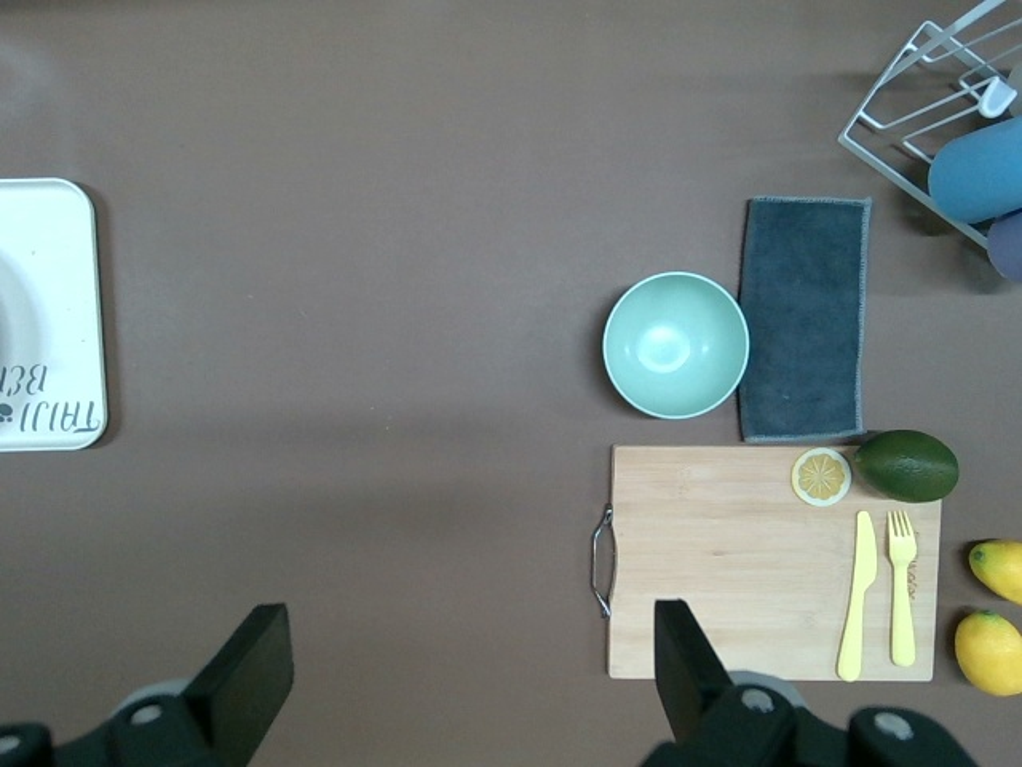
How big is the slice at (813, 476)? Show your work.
Physical size: about 5.7 cm
Opposite edges: (792, 476), (850, 476)
Apparent size = 850 - 792 = 58 px
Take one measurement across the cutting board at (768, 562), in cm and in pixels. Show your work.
Physical size: about 32.0 cm
Opposite edges: (617, 561), (937, 564)
Apparent size = sqrt((937 - 617)^2 + (564 - 561)^2) = 320 px
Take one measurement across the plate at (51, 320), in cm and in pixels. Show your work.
Physical size: about 26.6 cm
Opposite edges: (53, 179), (53, 449)
Apparent size = 449 - 179 = 270 px
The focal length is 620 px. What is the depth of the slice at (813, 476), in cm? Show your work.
Depth = focal length * physical size / apparent size = 620 * 5.7 / 58 = 60.9 cm
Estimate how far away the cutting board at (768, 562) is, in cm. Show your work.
Depth = focal length * physical size / apparent size = 620 * 32.0 / 320 = 62.0 cm
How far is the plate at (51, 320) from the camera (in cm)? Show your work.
Depth = focal length * physical size / apparent size = 620 * 26.6 / 270 = 61.1 cm
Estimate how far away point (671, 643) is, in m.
0.130
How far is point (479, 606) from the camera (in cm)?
62.5
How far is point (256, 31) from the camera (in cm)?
59.2
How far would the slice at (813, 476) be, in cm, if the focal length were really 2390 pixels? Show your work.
Depth = focal length * physical size / apparent size = 2390 * 5.7 / 58 = 234.9 cm
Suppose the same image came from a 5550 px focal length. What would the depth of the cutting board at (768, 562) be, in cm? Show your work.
Depth = focal length * physical size / apparent size = 5550 * 32.0 / 320 = 555.0 cm
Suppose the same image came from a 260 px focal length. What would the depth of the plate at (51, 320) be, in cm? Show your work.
Depth = focal length * physical size / apparent size = 260 * 26.6 / 270 = 25.6 cm
